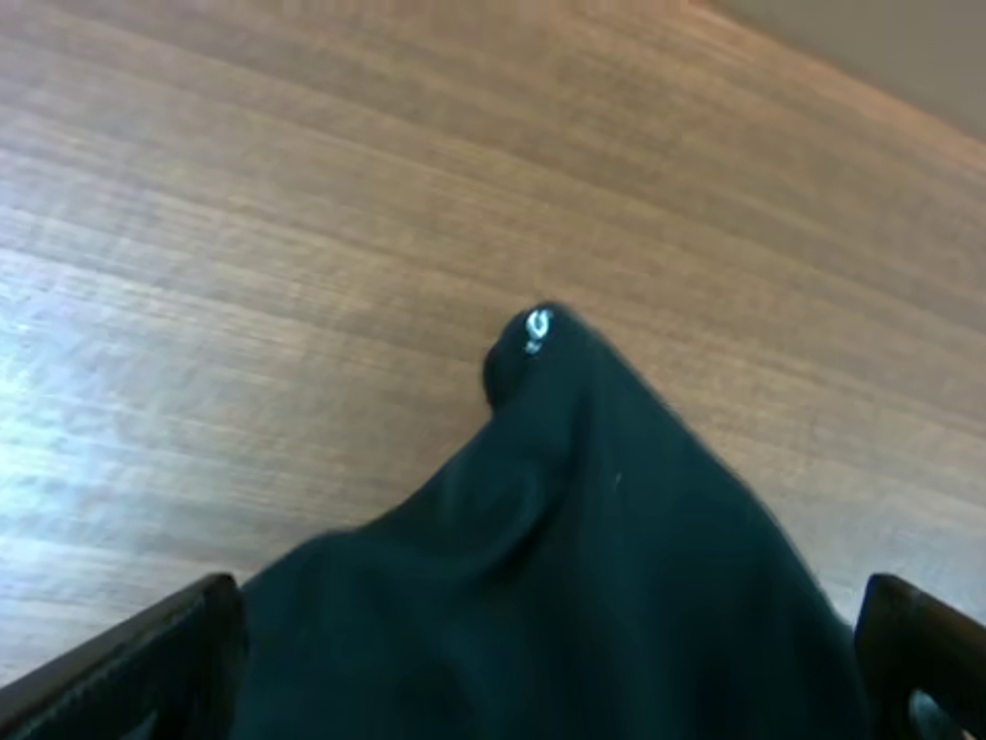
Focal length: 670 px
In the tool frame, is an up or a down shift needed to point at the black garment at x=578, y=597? down
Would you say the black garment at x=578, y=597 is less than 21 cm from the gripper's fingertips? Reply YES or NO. YES
